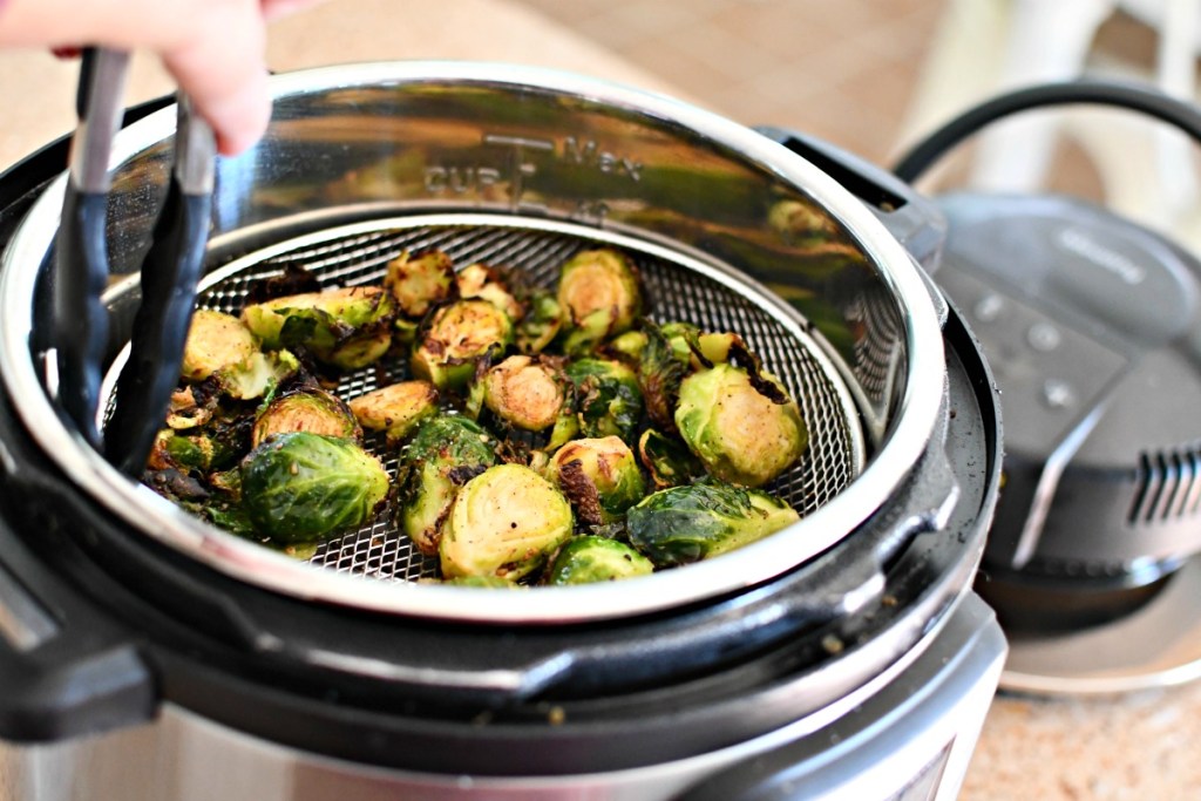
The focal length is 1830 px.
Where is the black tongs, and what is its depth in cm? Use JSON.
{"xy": [155, 271], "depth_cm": 43.7}
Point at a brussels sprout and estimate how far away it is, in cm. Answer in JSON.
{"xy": [703, 521], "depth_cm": 48.2}
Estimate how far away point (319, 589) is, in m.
0.391
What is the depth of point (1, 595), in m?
0.408
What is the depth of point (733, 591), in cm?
41.5
